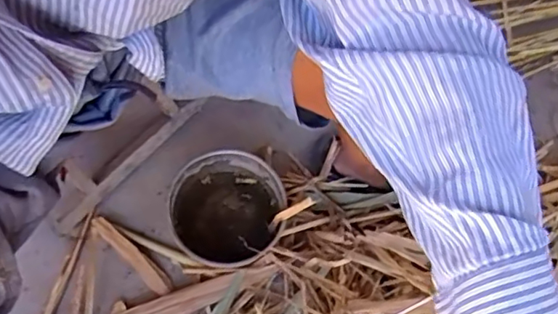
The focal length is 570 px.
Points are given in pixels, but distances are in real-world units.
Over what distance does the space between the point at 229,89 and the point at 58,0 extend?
215 mm

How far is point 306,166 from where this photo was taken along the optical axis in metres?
0.873

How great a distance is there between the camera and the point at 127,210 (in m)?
0.845

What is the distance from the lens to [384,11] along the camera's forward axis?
0.323 meters

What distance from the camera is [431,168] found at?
33.9 cm

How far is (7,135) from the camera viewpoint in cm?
44.8

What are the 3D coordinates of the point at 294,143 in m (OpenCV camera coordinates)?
(0.025, -0.021, 0.901)

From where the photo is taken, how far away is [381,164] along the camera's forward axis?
1.192 feet

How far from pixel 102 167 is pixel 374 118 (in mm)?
587

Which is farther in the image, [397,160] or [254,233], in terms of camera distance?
[254,233]

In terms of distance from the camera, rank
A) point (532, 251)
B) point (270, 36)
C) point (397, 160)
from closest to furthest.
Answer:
point (532, 251), point (397, 160), point (270, 36)

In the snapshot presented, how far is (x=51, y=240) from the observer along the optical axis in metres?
0.812

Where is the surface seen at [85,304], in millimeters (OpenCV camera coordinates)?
(-263, 201, 776)

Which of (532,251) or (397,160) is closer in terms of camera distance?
(532,251)

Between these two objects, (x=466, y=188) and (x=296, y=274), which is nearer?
(x=466, y=188)

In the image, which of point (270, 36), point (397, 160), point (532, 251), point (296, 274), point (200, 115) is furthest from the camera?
point (200, 115)

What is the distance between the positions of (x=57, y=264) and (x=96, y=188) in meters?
0.118

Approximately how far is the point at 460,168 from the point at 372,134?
0.200 feet

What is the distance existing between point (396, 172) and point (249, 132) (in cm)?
56.6

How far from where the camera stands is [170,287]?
792 millimetres

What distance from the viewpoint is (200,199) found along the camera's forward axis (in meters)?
0.827

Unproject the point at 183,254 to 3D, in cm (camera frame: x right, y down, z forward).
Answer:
(-13.6, 13.9, 81.1)

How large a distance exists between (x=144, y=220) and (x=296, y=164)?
24.1 cm
